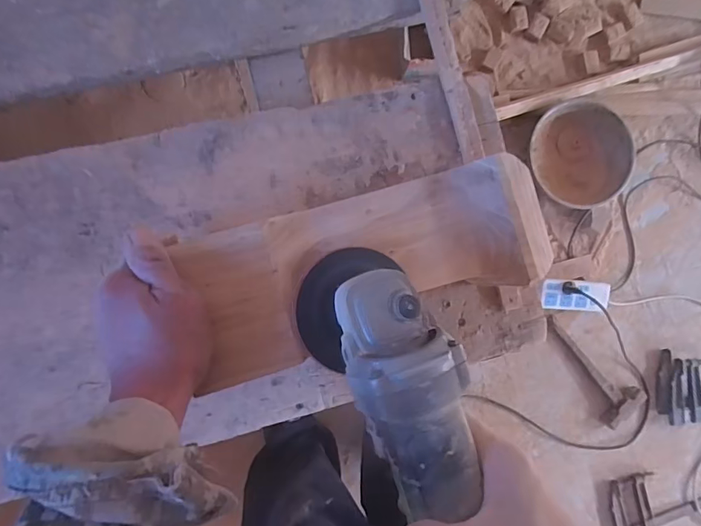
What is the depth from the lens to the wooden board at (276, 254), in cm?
36.3
